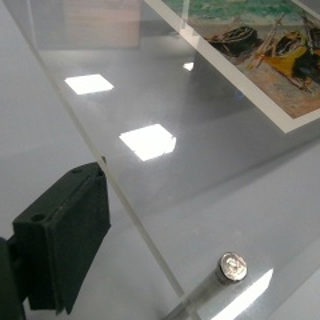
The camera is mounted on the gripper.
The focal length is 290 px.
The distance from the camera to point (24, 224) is 6.2 cm.
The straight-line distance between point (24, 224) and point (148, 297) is 8.5 cm.
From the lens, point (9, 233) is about 12.3 cm away.
